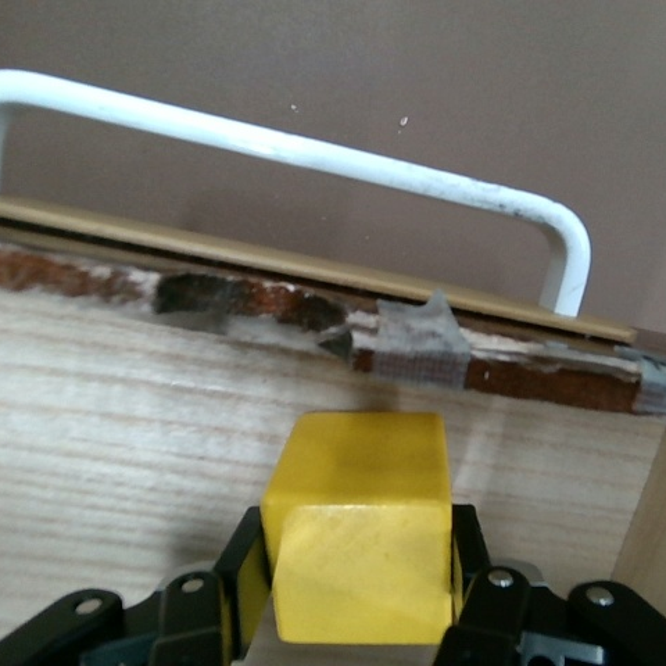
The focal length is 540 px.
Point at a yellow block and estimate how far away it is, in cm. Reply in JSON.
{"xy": [360, 533], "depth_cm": 13.9}
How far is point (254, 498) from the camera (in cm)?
18.6
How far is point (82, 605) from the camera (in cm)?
10.4
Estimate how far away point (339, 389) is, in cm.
17.8
